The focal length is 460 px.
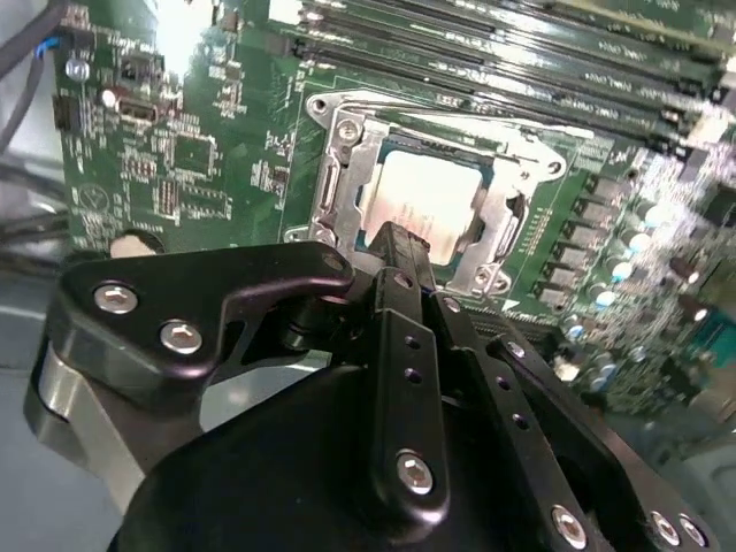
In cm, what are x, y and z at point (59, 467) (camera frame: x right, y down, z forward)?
(-10.7, 6.8, 15.7)

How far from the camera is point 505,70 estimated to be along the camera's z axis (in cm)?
16.2

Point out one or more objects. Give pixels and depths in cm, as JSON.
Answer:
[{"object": "small flat square cpu", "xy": [431, 196], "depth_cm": 18.0}]

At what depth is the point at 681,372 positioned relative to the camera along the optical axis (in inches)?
8.74

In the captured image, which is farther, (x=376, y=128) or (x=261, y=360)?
(x=376, y=128)

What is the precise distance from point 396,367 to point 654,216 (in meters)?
0.155

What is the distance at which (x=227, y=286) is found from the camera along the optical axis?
0.291 ft

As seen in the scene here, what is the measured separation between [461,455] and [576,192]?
14.3 centimetres

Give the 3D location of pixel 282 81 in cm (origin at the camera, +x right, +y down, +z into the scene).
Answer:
(-3.1, -7.1, 16.7)

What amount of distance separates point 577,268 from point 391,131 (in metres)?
0.104

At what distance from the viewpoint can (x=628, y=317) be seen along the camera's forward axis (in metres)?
0.219

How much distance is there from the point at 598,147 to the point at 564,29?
1.86 inches

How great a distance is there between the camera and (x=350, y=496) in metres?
0.065

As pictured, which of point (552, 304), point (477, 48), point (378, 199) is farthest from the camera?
point (552, 304)

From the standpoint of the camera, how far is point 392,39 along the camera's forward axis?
0.517 feet

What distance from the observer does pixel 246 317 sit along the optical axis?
0.095 m

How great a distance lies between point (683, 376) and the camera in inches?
8.67

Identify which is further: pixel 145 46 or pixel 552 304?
pixel 552 304
